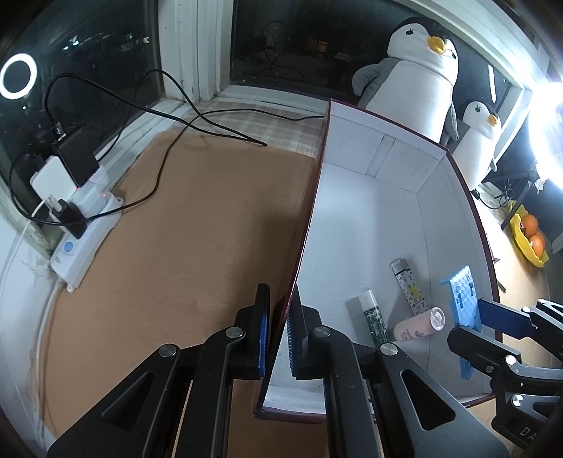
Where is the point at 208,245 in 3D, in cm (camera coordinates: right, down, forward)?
(-7.3, 1.2, 21.9)

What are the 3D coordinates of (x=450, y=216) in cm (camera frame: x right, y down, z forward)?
(21.8, -2.3, 20.7)

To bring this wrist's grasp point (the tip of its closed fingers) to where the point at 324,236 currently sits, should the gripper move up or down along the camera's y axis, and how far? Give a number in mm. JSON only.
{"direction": "up", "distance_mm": 33}

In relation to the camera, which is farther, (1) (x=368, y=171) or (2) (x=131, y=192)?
(1) (x=368, y=171)

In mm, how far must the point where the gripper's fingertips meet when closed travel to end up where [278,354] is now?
79

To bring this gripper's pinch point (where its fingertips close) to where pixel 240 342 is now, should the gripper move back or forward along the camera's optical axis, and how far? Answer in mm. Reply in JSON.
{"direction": "back", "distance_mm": 55}

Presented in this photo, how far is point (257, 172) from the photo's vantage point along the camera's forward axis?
0.285 meters

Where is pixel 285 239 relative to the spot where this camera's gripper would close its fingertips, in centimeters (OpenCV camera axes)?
(0.9, -3.0, 10.3)

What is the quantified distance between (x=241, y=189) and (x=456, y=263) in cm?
27.5

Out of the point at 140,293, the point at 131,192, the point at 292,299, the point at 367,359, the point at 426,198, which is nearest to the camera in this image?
the point at 367,359

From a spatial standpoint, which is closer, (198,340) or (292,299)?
(292,299)

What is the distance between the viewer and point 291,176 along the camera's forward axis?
28.8 centimetres

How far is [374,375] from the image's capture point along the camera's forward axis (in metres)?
0.063

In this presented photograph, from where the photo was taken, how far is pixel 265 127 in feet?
1.174

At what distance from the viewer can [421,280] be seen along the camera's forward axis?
0.734 ft

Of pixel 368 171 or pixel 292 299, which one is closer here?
pixel 292 299

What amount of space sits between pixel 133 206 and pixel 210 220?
0.365ft

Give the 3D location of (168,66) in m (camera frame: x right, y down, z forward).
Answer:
(-0.220, -0.339, 0.297)

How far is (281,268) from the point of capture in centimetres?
21.6

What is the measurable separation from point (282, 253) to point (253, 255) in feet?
0.101

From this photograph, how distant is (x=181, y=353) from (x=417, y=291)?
0.783ft

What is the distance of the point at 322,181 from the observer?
287 mm

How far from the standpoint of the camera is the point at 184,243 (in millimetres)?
216

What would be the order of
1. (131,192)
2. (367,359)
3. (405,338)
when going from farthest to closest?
1. (131,192)
2. (405,338)
3. (367,359)

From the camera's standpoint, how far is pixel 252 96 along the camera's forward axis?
408 mm

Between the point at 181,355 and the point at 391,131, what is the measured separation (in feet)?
1.040

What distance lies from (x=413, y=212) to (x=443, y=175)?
77mm
